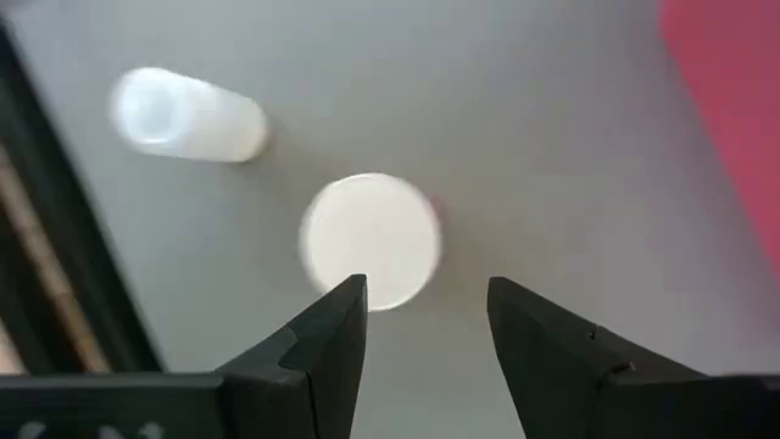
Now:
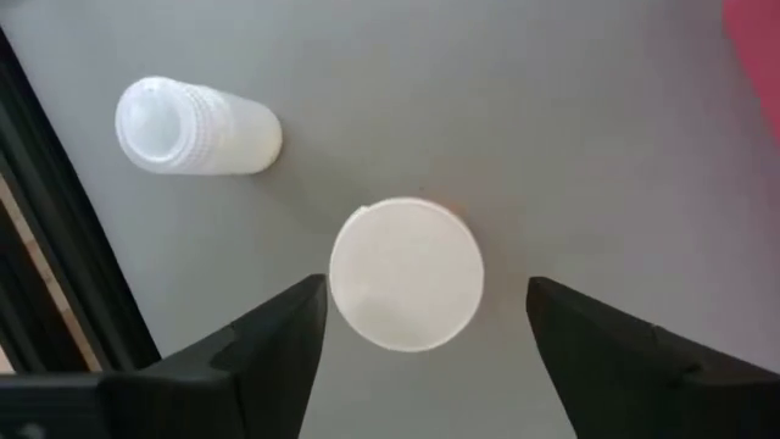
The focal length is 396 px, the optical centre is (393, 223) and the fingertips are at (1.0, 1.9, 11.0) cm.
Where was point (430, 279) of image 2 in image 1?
[391, 249]
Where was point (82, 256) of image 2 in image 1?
[79, 242]
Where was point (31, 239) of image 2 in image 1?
[30, 225]
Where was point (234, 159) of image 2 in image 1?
[224, 146]
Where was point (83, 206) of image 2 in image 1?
[82, 193]
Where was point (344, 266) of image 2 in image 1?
[317, 238]
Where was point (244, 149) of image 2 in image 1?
[234, 137]
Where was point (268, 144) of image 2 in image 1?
[256, 135]
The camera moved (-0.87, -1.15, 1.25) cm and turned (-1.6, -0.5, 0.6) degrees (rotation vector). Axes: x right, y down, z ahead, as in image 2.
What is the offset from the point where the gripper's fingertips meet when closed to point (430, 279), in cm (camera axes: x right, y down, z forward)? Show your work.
Same point in image 1: (391, 249)
Lens distortion: small
With the camera's turn undone = (391, 249) rotated by (1.6, 0.5, -0.6) degrees = (395, 238)
Shift in y = 238 - 279 = -41 px
Pixels from centre = 238 - 223 = 15 px
Depth = (focal length * move down - pixels from centre * move ahead) / shift = (396 * (-1.15) - 15 * 1.25) / (-41) = (-455.4 - 18.75) / (-41) = -474.15 / (-41) = 11.6 cm
Right of the camera = (x - centre x) * depth / focal length = (430 - 393) * 11.6 / 396 = 1.1 cm
Down from the camera = (y - centre y) * depth / focal length = (279 - 223) * 11.6 / 396 = 1.6 cm
Offset = (right, down, depth) - fingertips = (1.1, 1.6, 11.6) - (1.0, 1.9, 11.0) = (0.1, -0.3, 0.6) cm
Is that point where the fingertips would close? maybe
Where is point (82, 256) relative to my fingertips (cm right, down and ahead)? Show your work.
Same point in image 1: (79, 242)
Lens distortion: small
With the camera's turn undone = (79, 242) rotated by (1.6, 0.5, -0.6) degrees = (85, 234)
Shift in y = 234 - 256 = -22 px
Pixels from centre = 234 - 223 = 11 px
Depth = (focal length * move down - pixels from centre * move ahead) / shift = (396 * (-1.15) - 11 * 1.25) / (-22) = (-455.4 - 13.75) / (-22) = -469.15 / (-22) = 21.3 cm
Right of the camera ~ -17.0 cm
Down from the camera ~ 1.8 cm
Offset = (right, down, depth) - fingertips = (-17.0, 1.8, 21.3) - (1.0, 1.9, 11.0) = (-18.0, -0.1, 10.3) cm
Is that point where the fingertips would close? no
